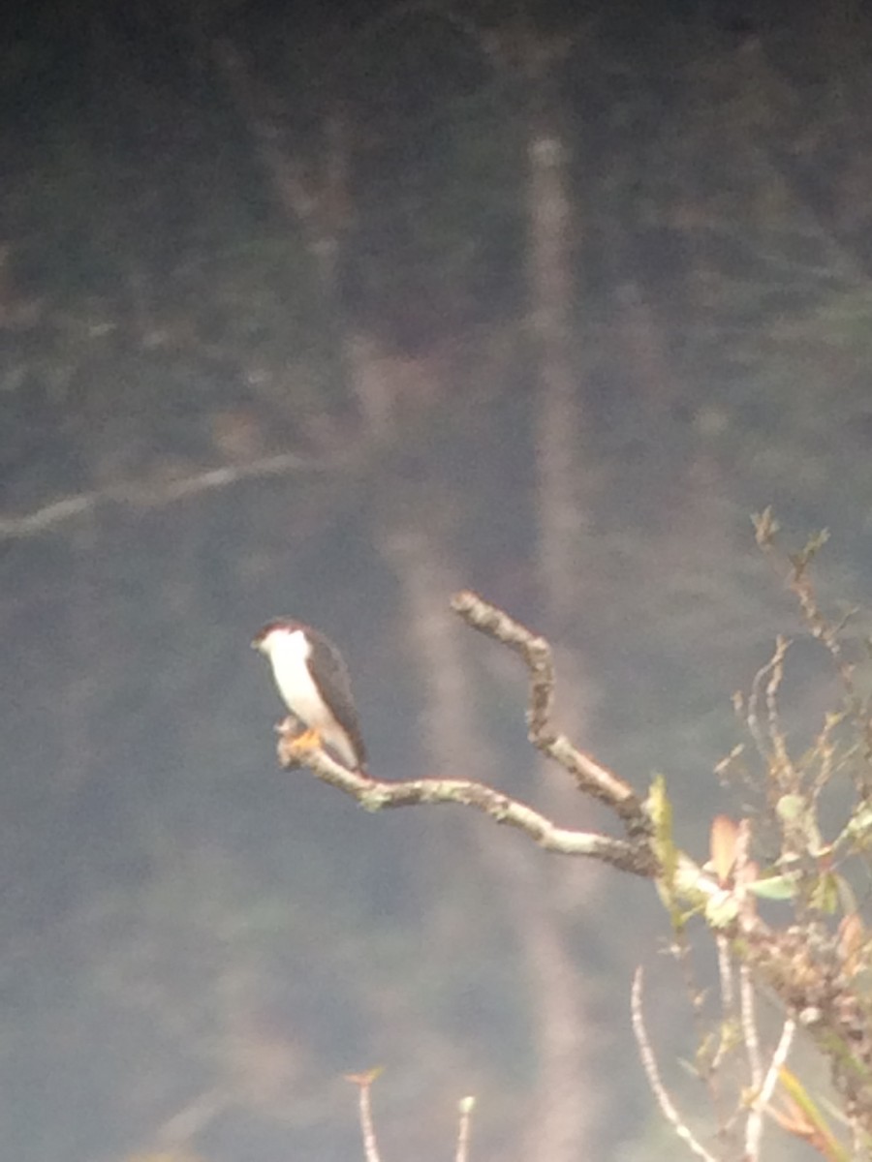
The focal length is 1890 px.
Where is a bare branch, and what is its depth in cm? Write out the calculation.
Location: (470, 797)
Endpoints: (278, 751), (655, 864)
Size in pixels = sqrt((655 - 278)^2 + (864 - 751)^2) = 394 px
Physical size ≈ 80.0 cm
Distance from the camera = focal length * physical size / size in pixels = 1890 * 80.0 / 394 = 383.8 cm
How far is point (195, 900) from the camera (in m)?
5.509
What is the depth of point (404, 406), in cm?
558.0
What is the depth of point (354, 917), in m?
5.524
